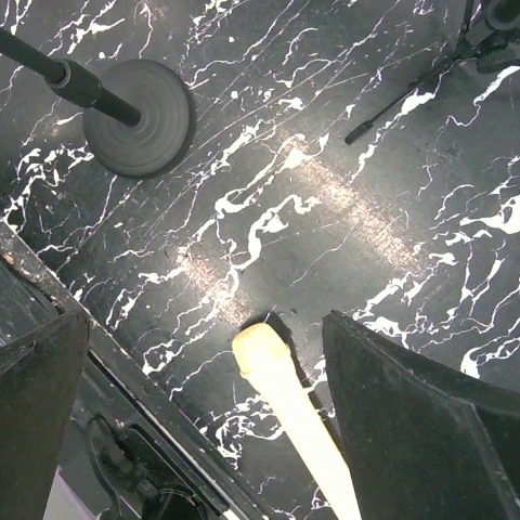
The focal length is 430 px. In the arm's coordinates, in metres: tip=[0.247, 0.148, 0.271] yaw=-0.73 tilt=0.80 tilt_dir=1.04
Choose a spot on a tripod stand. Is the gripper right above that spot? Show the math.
Tripod stand: pixel (504, 22)
Going straight down, the gripper lands at: (260, 262)
Gap right in the image: about 0.158 m
Gap up in the image: about 0.161 m
Image right, in the arm's axes = (cos(yaw), sin(yaw)) = (cos(-0.73), sin(-0.73)) = (0.745, -0.667)
Image up, in the arm's axes = (-sin(yaw), cos(yaw)) = (0.667, 0.745)
Move = gap right * image right + gap up * image up = 0.158 * (0.745, -0.667) + 0.161 * (0.667, 0.745) = (0.225, 0.015) m
Goal = tip + move = (0.247, 0.148) + (0.225, 0.015) = (0.472, 0.163) m
Distance to move = sqrt(0.225^2 + 0.015^2) = 0.225 m
Lined up (within 0.02 m)? 0.225 >= 0.02, so no
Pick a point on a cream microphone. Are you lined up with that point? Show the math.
Cream microphone: pixel (263, 356)
Going straight down, the gripper lands at: (260, 262)
Gap right in the image: about 0.006 m
Gap up in the image: about -0.078 m
Image right, in the arm's axes = (cos(yaw), sin(yaw)) = (cos(-0.73), sin(-0.73)) = (0.745, -0.667)
Image up, in the arm's axes = (-sin(yaw), cos(yaw)) = (0.667, 0.745)
Move = gap right * image right + gap up * image up = 0.006 * (0.745, -0.667) + (-0.078) * (0.667, 0.745) = (-0.048, -0.062) m
Goal = tip + move = (0.247, 0.148) + (-0.048, -0.062) = (0.199, 0.086) m
Distance to move = sqrt((-0.048)^2 + (-0.062)^2) = 0.078 m
Lined up (within 0.02 m)? 0.078 >= 0.02, so no
